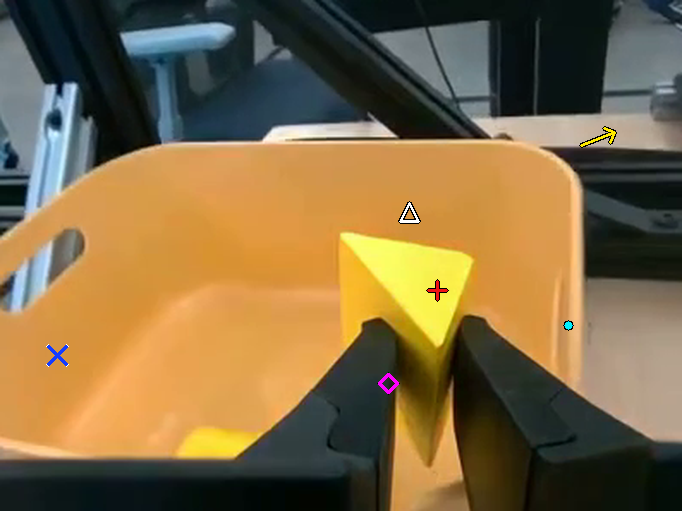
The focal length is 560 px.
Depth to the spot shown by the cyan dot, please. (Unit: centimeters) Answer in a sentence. The depth at the spot shown by the cyan dot is 13.3 cm.
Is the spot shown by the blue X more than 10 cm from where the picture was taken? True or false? True
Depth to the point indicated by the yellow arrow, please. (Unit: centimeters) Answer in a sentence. Measured from the camera, the point indicated by the yellow arrow is 35.8 cm away.
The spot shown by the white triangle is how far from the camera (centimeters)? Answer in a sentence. The depth of the spot shown by the white triangle is 23.1 cm.
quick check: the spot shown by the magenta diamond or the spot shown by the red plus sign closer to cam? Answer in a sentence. When the spot shown by the magenta diamond and the spot shown by the red plus sign are compared by distance to the camera, the closer is the spot shown by the magenta diamond.
